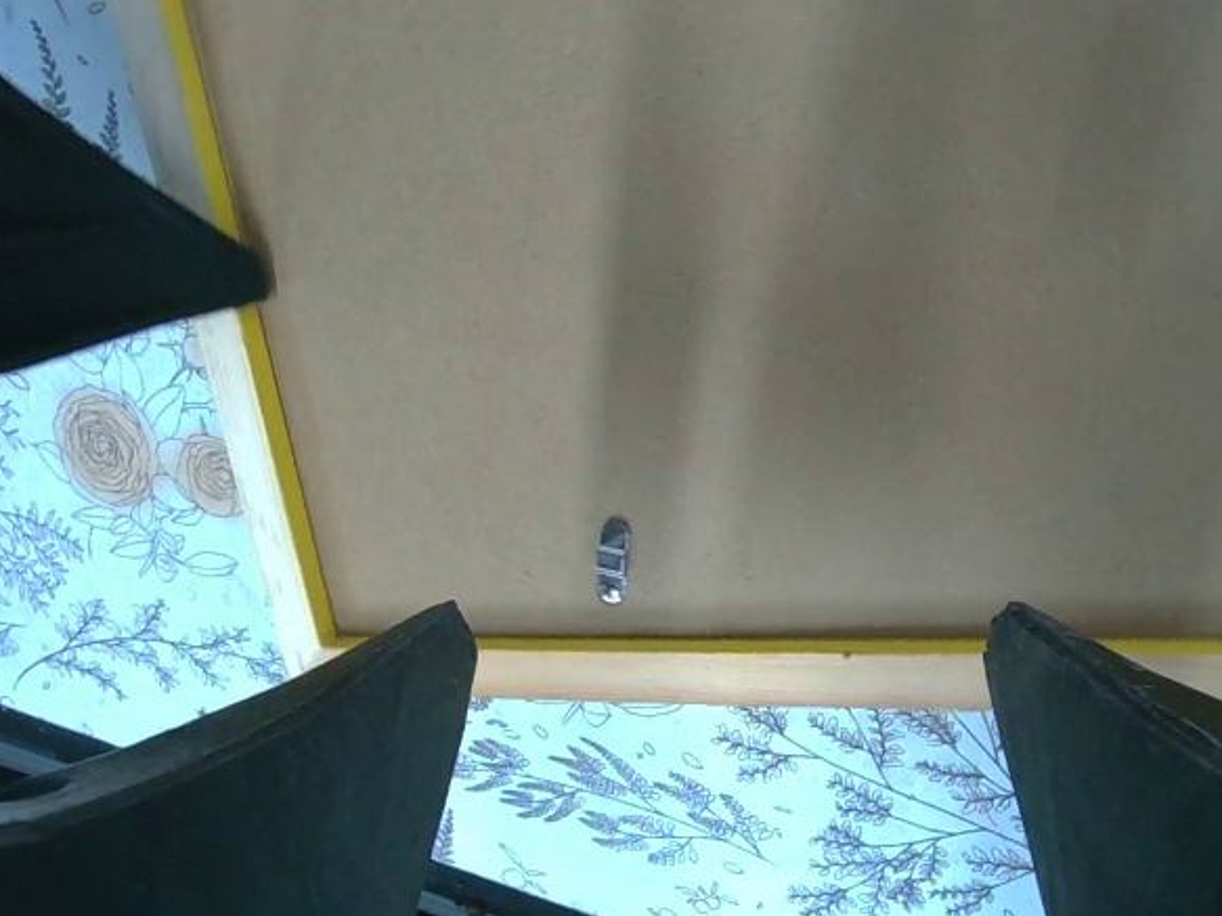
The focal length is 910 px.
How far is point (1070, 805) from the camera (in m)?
0.11
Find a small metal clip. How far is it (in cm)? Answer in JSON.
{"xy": [615, 533], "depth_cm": 23.3}
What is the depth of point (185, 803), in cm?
7.3
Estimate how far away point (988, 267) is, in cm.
19.7
